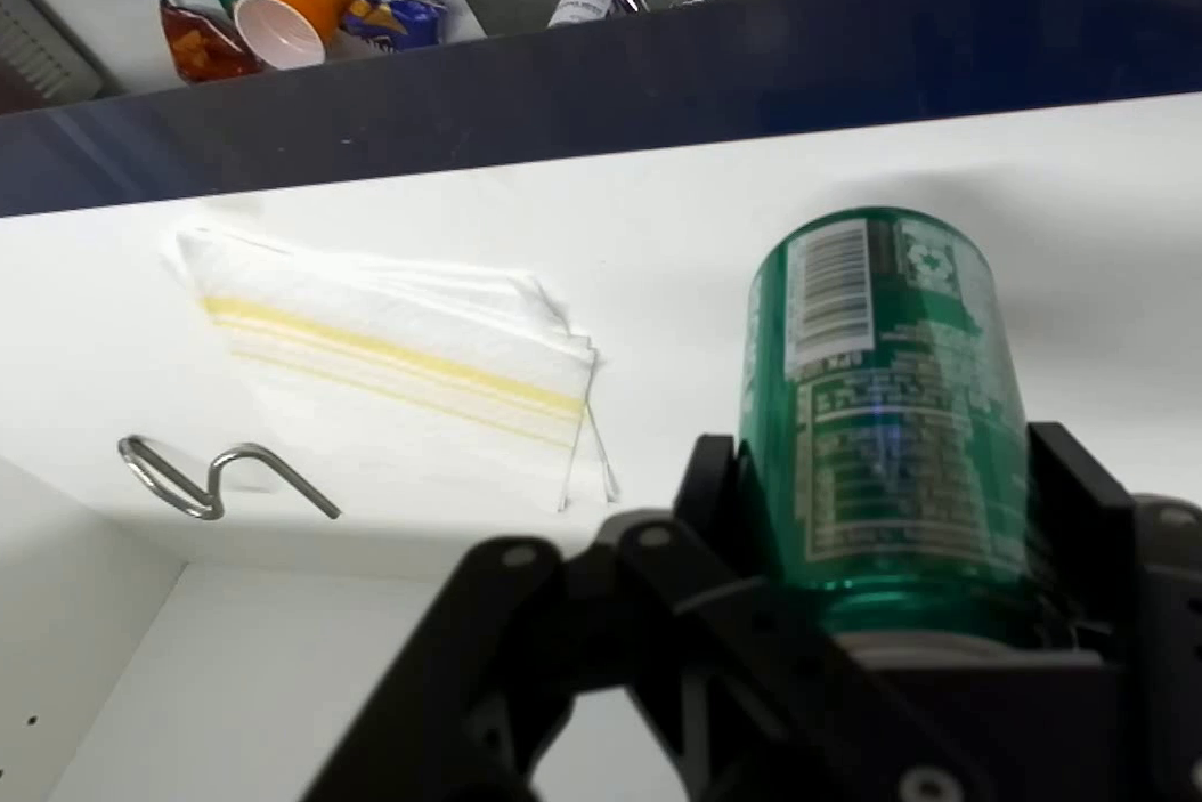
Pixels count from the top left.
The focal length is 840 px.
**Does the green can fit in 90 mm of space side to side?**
Yes.

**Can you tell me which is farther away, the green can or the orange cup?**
orange cup

